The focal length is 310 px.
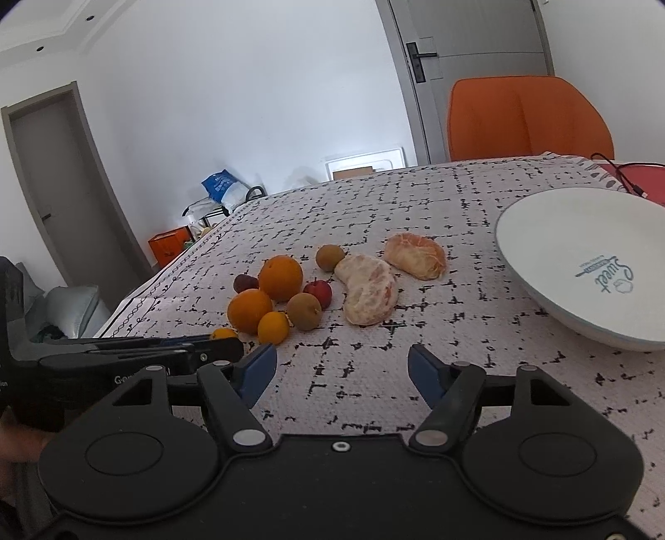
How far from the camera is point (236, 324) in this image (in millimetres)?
239

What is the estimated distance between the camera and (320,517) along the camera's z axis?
3.7cm

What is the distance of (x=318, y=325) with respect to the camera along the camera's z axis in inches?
9.39

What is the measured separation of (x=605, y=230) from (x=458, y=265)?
153 mm

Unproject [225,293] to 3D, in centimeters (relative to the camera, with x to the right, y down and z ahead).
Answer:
(-12.5, 2.1, 32.0)

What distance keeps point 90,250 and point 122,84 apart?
1382 mm

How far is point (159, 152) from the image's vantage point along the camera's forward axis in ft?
6.430

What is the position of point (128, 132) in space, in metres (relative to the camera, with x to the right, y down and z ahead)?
(-1.738, -1.160, 1.891)

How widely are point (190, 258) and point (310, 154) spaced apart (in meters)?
1.508

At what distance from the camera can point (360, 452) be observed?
53 millimetres

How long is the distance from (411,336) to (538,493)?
167 mm

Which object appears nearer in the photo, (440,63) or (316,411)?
(316,411)

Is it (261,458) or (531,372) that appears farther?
(531,372)

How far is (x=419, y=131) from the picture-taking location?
153.7cm

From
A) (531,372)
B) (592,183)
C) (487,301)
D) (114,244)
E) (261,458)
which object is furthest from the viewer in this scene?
(114,244)

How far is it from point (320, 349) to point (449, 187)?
299mm

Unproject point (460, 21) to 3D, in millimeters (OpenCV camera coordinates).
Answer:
(614, -1312, 1114)

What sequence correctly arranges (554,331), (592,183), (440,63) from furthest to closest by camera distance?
(440,63) > (592,183) > (554,331)

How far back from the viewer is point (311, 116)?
1638 millimetres

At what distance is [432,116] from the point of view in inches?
57.93

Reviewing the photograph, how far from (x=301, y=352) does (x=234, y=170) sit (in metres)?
2.027

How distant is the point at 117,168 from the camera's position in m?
2.090

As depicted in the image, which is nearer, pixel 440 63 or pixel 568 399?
pixel 568 399
